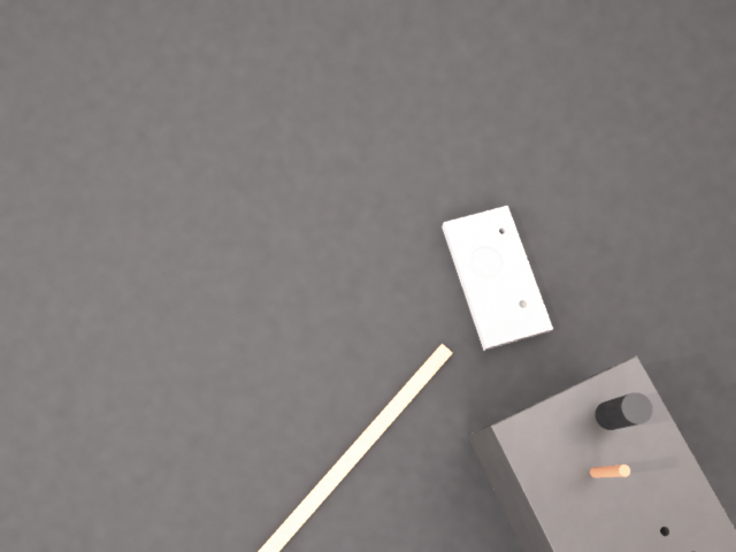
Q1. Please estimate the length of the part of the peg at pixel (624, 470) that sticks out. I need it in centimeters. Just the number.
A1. 4

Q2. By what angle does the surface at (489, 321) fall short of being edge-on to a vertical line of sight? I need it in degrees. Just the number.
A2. 90

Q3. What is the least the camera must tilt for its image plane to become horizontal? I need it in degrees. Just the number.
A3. 17

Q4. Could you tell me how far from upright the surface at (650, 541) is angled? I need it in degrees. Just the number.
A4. 90

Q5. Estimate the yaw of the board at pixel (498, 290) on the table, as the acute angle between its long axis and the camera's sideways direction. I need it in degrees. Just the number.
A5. 74

